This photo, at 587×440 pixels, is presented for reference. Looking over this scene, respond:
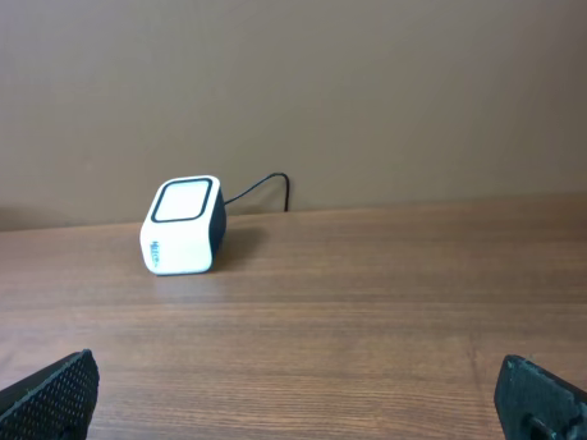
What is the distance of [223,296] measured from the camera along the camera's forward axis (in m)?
0.46

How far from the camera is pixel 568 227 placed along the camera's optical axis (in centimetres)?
48.9

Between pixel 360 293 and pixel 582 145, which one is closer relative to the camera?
pixel 360 293

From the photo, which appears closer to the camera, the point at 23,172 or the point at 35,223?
the point at 23,172

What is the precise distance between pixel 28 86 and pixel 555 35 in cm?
73.1

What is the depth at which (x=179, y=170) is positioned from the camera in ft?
2.15

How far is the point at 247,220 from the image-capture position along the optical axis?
64.1cm

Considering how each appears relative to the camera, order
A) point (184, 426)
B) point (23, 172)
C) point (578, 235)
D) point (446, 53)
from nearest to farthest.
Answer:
point (184, 426), point (578, 235), point (446, 53), point (23, 172)

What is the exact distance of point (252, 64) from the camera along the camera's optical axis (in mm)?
563

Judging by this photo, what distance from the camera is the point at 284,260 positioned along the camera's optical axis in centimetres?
51.4

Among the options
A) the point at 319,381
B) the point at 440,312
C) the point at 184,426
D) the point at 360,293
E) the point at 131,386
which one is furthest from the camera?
the point at 360,293

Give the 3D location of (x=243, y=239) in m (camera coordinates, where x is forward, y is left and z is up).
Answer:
(0.582, 0.070, -0.028)

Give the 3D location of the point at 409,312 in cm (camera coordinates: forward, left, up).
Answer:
(39.2, -11.0, -8.8)

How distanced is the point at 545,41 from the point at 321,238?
14.40 inches

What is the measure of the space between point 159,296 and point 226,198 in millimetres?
224

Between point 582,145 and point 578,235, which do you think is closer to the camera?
point 578,235

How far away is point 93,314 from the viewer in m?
0.47

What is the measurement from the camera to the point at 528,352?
1.073 ft

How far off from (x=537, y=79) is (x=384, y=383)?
1.425 feet

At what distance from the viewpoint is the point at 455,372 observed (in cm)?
32.0

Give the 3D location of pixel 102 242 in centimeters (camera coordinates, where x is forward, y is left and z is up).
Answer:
(64.3, 29.5, -3.5)

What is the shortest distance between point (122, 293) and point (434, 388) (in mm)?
367

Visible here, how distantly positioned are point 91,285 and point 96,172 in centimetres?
23.1
